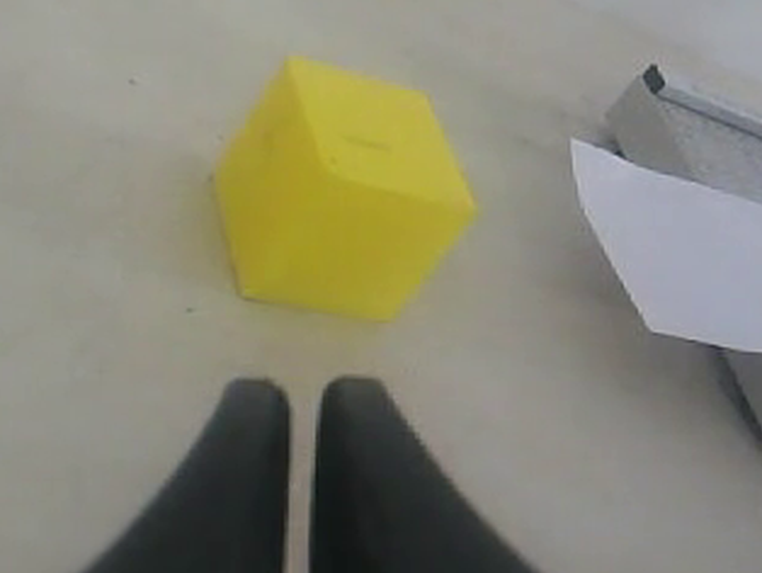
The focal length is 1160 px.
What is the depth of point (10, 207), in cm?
37.2
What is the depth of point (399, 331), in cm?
42.5
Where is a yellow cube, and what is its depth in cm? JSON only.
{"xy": [340, 185], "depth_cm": 36.3}
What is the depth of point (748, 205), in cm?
56.8
